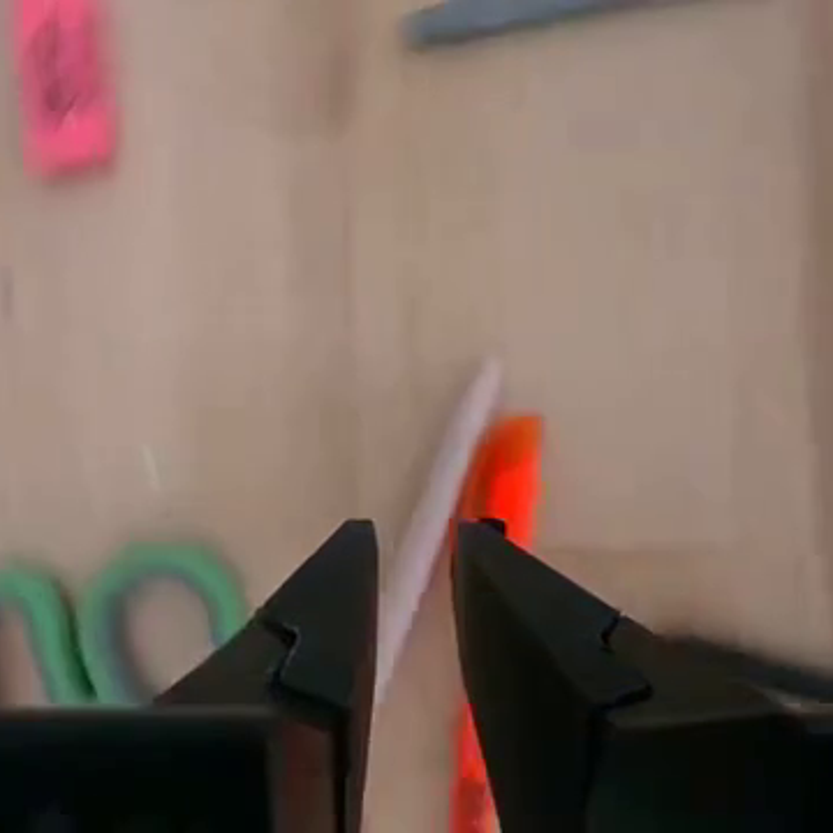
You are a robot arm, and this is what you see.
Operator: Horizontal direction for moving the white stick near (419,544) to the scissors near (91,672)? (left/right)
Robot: Left
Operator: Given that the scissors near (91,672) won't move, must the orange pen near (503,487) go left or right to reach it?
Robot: Left
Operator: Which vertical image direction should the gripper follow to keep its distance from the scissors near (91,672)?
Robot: Up
